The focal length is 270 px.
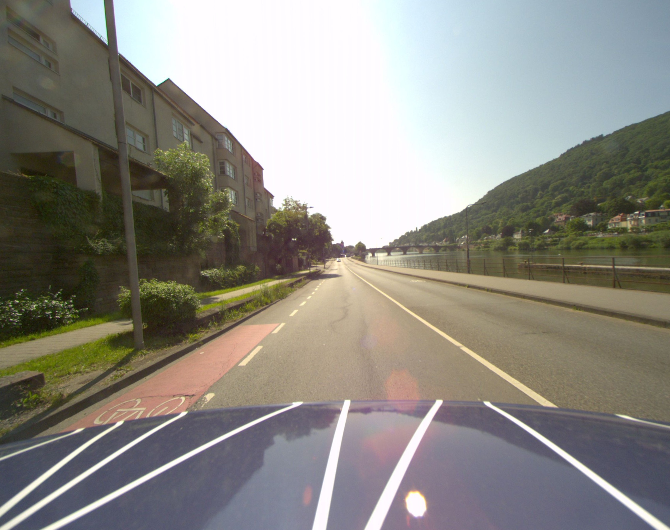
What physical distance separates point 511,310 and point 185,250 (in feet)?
44.8

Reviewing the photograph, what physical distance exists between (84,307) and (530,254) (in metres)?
80.0

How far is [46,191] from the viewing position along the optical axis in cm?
792

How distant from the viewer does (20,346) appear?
571 centimetres

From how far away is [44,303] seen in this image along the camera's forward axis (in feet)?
21.6

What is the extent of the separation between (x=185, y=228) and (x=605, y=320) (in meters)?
14.7

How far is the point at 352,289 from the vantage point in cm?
1633

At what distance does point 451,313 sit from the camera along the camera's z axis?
8272 millimetres

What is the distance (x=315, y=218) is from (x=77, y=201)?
27189 mm

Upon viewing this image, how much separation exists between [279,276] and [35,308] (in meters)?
25.9

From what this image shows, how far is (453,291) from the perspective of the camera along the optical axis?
43.5 feet

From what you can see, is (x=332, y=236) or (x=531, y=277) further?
(x=332, y=236)

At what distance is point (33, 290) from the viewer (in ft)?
25.1

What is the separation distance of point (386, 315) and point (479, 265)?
12.0 m

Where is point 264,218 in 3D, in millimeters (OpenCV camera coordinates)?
(-9612, -6354, 38155)

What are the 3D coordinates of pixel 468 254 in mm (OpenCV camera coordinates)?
(10161, -804, 20147)

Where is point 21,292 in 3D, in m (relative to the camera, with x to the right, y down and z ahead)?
(-8.02, 0.70, 7.39)

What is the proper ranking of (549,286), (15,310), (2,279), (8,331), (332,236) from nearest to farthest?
(8,331), (15,310), (2,279), (549,286), (332,236)

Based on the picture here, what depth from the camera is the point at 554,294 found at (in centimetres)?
940

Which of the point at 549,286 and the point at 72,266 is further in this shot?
the point at 549,286

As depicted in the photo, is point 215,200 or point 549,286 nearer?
point 549,286

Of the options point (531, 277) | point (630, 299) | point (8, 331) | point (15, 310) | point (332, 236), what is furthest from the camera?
point (332, 236)

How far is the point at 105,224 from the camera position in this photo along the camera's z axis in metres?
9.80
